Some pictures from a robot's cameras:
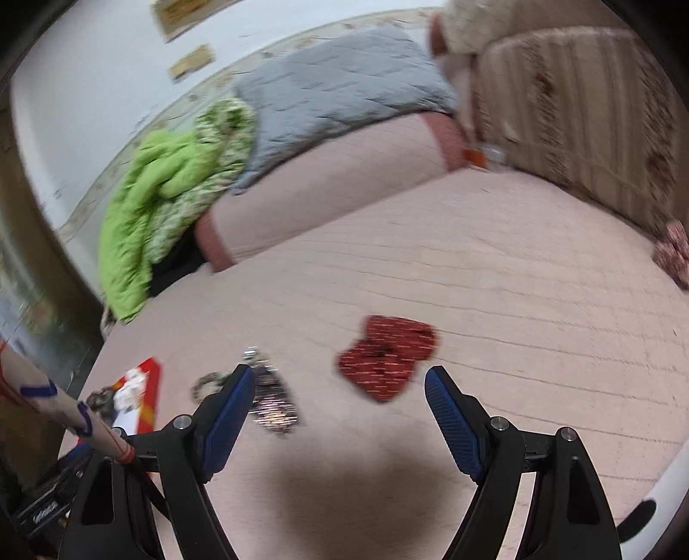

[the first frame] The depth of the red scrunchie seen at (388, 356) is 0.21 metres.
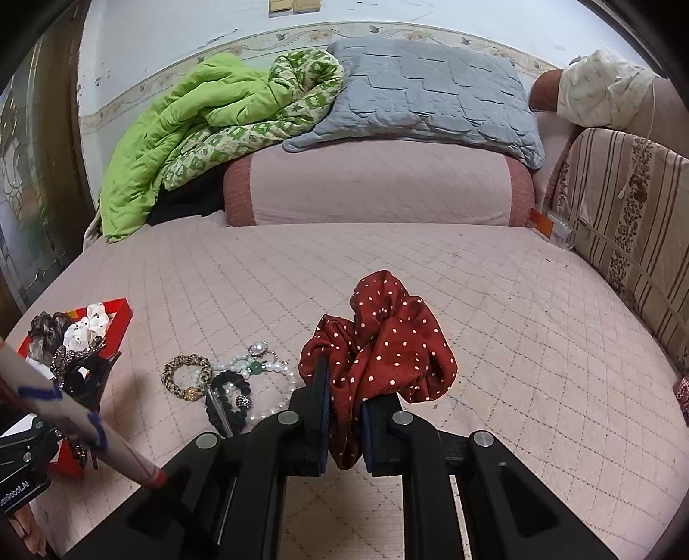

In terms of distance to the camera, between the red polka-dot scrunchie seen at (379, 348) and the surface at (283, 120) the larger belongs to the surface at (283, 120).
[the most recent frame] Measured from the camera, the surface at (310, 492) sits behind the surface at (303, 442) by 0.07 metres.
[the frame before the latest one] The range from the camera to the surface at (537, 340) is 0.19 metres.
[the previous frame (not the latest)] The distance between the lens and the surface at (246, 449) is 0.22 metres.
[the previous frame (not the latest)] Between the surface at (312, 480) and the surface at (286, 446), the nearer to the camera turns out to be the surface at (312, 480).
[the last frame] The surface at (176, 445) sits 0.16 metres from the camera.
